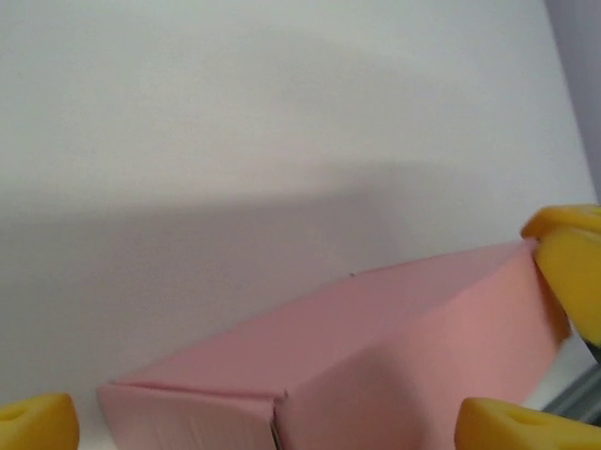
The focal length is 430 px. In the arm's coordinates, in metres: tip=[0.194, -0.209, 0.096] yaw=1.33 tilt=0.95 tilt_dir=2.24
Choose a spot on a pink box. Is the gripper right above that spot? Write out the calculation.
Pink box: pixel (312, 412)
Where the gripper would land: (276, 417)
Gap right in the image ~ -0.002 m
Gap up in the image ~ 0.001 m
Image right, in the arm's axes = (cos(yaw), sin(yaw)) = (cos(1.33), sin(1.33)) = (0.238, 0.971)
Image up, in the arm's axes = (-sin(yaw), cos(yaw)) = (-0.971, 0.238)
Move = gap right * image right + gap up * image up = -0.002 * (0.238, 0.971) + 0.001 * (-0.971, 0.238) = (-0.001, -0.002) m
New position = tip + move = (0.194, -0.209) + (-0.001, -0.002) = (0.193, -0.211) m
Length of the move = sqrt((-0.001)**2 + (-0.002)**2) = 0.002 m
Lined up (within 0.02 m)? 0.002 < 0.02, so yes
